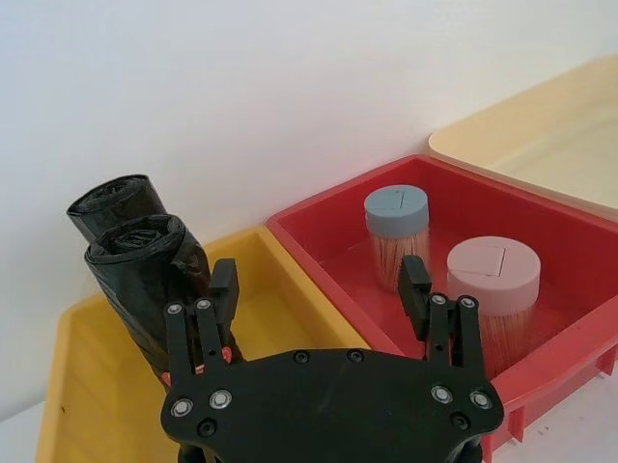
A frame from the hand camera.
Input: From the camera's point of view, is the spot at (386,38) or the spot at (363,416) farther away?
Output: The spot at (386,38).
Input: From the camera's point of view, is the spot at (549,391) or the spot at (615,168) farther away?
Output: The spot at (615,168).
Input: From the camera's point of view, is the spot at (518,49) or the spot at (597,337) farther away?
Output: The spot at (518,49).
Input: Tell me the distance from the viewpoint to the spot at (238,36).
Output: 29.4 centimetres.
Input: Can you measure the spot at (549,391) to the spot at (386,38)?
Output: 32.3 centimetres.
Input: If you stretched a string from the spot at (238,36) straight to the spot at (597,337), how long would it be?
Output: 30.6 centimetres.
